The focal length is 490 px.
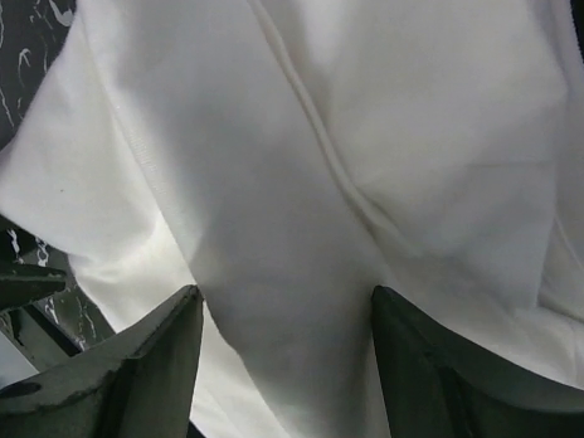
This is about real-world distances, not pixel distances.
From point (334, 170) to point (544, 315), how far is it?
0.07m

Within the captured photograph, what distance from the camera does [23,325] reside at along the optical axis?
493 millimetres

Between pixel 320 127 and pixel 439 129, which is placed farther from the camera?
pixel 320 127

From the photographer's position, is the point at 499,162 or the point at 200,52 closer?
the point at 499,162

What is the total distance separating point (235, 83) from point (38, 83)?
0.16 meters

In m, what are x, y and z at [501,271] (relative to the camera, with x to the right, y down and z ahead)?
(0.052, 0.013, 0.122)

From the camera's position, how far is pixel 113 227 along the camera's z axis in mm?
192

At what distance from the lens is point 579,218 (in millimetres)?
109

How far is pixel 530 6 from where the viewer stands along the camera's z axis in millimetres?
90

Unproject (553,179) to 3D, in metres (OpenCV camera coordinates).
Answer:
(0.056, -0.008, 0.105)

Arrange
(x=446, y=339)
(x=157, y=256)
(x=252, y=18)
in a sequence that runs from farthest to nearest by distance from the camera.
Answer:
(x=157, y=256) > (x=252, y=18) > (x=446, y=339)

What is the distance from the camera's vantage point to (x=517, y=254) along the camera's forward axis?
0.386ft

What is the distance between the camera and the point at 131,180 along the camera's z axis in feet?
0.59

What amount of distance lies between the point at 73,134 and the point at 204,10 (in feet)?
0.21

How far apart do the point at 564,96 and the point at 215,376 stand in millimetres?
142

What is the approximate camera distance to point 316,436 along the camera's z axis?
149mm

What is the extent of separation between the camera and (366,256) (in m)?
0.14

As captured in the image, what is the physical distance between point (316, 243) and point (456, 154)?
44 mm

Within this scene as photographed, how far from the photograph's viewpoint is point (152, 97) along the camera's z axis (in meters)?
0.13

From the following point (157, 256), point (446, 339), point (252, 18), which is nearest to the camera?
point (446, 339)

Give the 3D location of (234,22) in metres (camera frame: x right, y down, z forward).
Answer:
(-0.015, -0.052, 0.130)

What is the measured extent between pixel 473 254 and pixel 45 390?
0.10m

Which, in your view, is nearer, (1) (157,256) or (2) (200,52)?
(2) (200,52)
